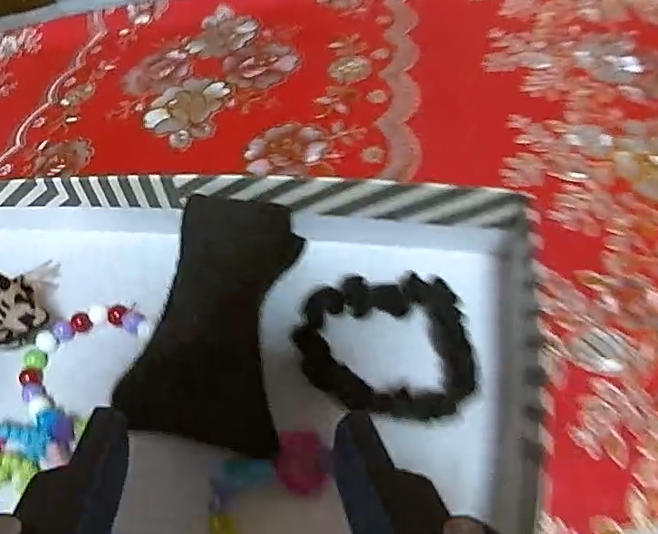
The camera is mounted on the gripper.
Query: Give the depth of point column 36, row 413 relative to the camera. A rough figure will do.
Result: 0.19 m.
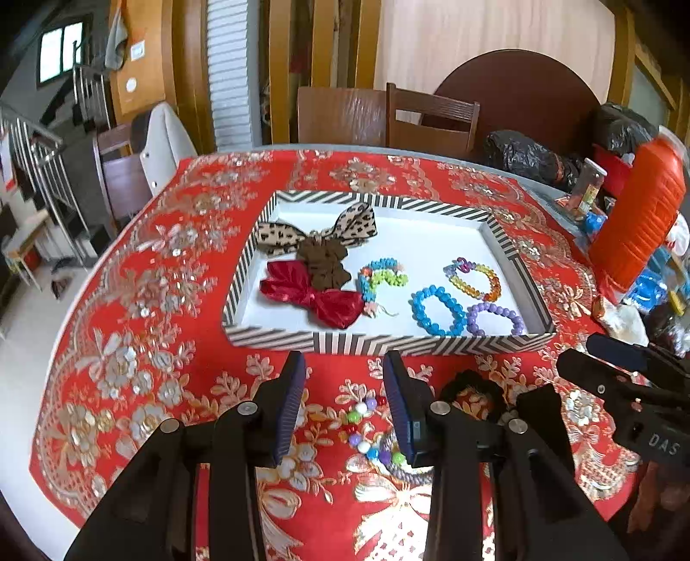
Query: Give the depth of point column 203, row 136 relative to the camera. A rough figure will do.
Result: 0.93 m.
